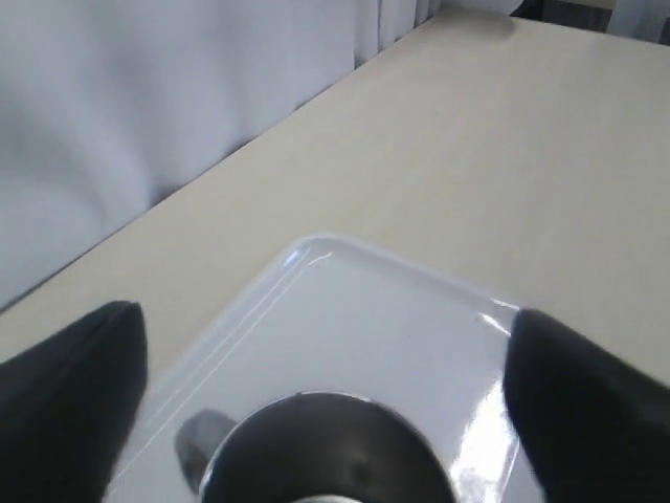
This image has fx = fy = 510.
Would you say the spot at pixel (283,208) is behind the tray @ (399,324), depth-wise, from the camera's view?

Yes.

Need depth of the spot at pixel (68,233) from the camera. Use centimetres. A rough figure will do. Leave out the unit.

35

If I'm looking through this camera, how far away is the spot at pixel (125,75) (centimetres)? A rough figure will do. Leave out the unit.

36

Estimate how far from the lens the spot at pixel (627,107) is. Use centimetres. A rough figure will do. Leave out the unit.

54

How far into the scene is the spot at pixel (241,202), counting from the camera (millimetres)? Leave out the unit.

418

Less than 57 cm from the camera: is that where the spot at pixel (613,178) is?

Yes.

